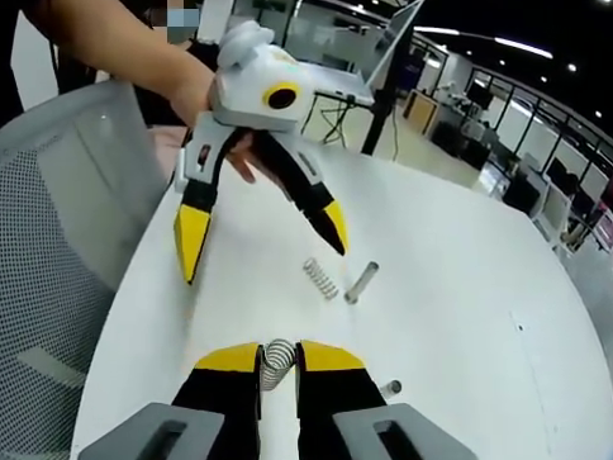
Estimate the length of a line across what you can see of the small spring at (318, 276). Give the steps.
Actual size ≈ 5.3 cm
Opposite edges: (306, 261), (335, 297)
Size in pixels = √((335 - 306)² + (297 - 261)²) = 46 px
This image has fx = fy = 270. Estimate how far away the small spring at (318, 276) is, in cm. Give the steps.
Depth = focal length × actual size / size in pixels = 270 × 5.3 / 46 = 31.1 cm
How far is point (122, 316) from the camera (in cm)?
20.9
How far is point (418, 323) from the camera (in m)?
0.270
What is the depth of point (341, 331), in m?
0.249
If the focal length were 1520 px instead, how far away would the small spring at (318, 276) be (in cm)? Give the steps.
Depth = focal length × actual size / size in pixels = 1520 × 5.3 / 46 = 175.1 cm
